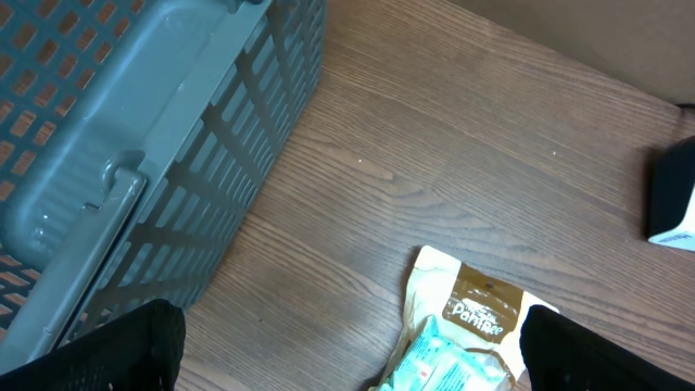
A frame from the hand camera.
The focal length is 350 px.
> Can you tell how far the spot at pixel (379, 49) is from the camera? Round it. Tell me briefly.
The spot at pixel (379, 49) appears at a camera distance of 0.46 m.
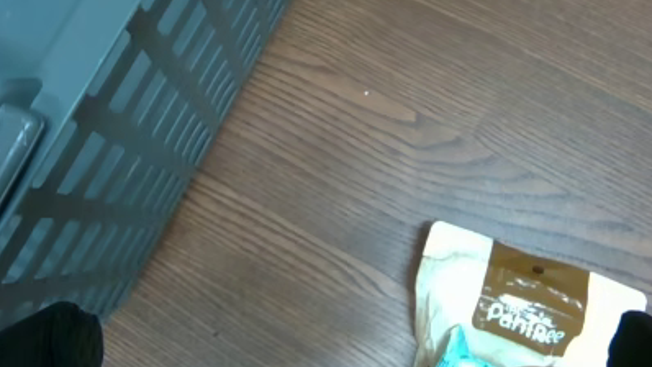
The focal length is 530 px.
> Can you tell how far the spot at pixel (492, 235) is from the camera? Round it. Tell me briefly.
The spot at pixel (492, 235) appears at a camera distance of 0.40 m.
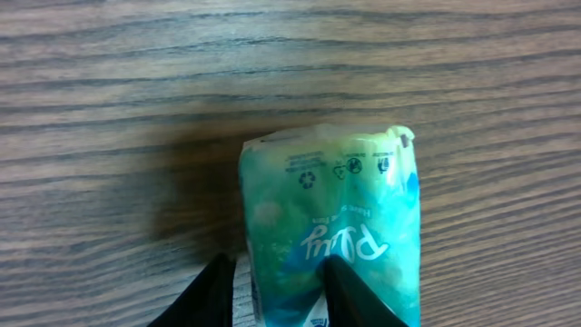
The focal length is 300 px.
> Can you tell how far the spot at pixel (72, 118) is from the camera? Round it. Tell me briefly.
The spot at pixel (72, 118) appears at a camera distance of 0.09 m.
